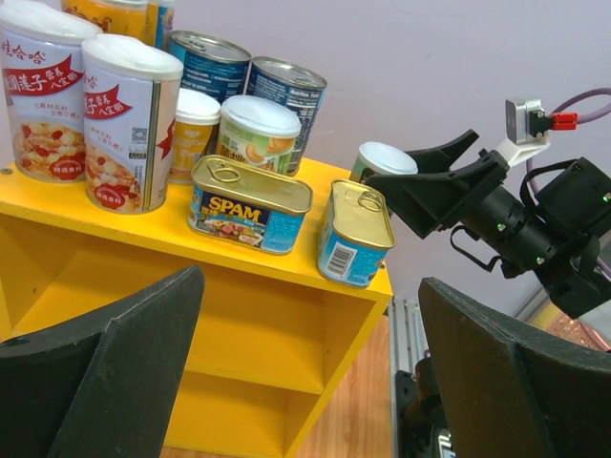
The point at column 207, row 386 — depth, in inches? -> 22 inches
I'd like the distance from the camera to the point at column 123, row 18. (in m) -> 0.31 metres
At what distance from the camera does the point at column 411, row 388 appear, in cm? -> 68 centimetres
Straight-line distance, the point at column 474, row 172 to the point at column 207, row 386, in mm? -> 477 millimetres
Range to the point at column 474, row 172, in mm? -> 334 millimetres
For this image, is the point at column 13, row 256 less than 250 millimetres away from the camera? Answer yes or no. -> No
